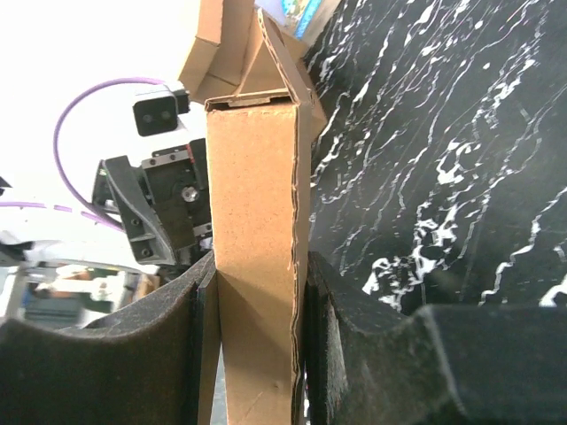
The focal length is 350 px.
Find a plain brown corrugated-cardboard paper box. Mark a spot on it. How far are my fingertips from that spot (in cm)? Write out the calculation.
Where the fingertips would meet: at (265, 255), depth ≈ 14.9 cm
Plain brown corrugated-cardboard paper box: at (259, 146), depth ≈ 10.1 cm
Ahead = object depth - fingertip depth = 10.1 - 14.9 = -4.8 cm
Right of the fingertips ≈ 0.1 cm
Down from the fingertips ≈ -3.7 cm
Total distance = √(ahead² + right² + down²) = √((-4.8)² + 0.1² + (-3.7)²) = 6.1 cm
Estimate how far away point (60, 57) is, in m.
0.68
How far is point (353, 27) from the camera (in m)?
0.51
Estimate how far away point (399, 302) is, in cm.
33.2
